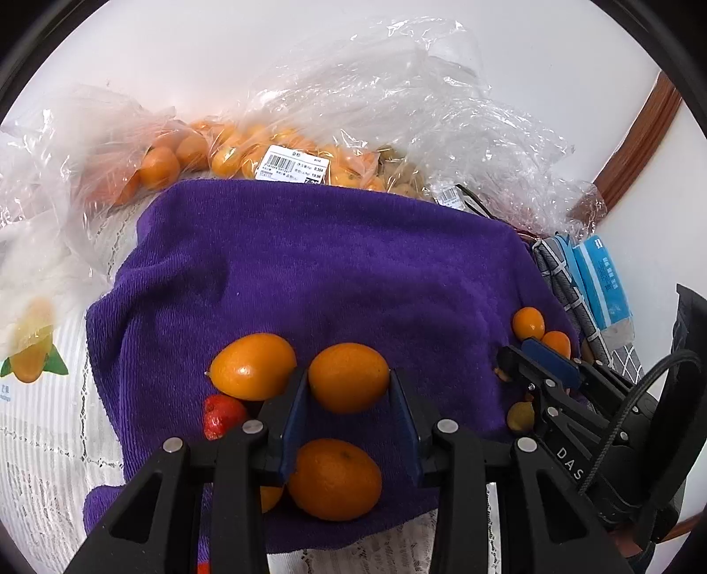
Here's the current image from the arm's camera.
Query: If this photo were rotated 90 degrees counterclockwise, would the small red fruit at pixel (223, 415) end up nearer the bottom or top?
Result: bottom
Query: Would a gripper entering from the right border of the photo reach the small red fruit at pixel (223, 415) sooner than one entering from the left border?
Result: no
